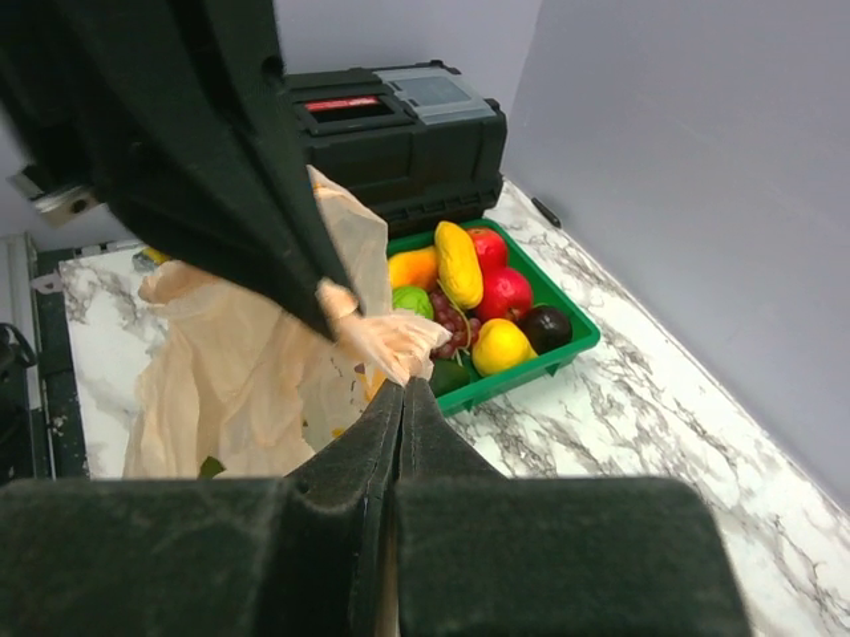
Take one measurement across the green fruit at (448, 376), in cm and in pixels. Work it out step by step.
Physical size ~ 3.9 cm
Endpoints: (440, 359), (454, 390)
Size in pixels = sqrt((454 - 440)**2 + (390 - 359)**2) = 34 px
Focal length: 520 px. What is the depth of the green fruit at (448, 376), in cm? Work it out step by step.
Depth = focal length * physical size / size in pixels = 520 * 3.9 / 34 = 59.6 cm
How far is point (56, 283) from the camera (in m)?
0.63
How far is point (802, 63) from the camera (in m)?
0.52
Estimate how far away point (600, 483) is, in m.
0.03
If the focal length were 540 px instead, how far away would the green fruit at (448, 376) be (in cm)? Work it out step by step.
Depth = focal length * physical size / size in pixels = 540 * 3.9 / 34 = 61.9 cm
